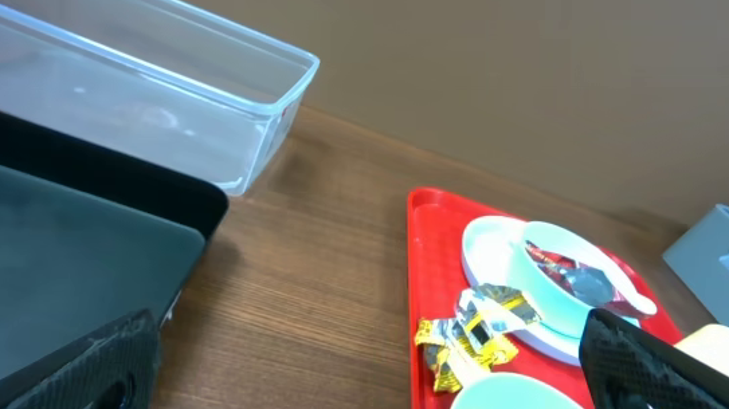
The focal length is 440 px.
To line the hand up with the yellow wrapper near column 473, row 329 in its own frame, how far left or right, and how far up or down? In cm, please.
right by 7.0 centimetres / down by 15.8 centimetres
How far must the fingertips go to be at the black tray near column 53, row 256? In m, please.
0.268 metres
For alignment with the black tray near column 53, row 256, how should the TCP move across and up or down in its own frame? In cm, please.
left by 20.1 centimetres / down by 9.2 centimetres
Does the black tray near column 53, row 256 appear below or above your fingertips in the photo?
above
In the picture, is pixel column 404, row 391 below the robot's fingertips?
yes
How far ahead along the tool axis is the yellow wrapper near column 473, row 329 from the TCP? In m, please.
0.156 metres
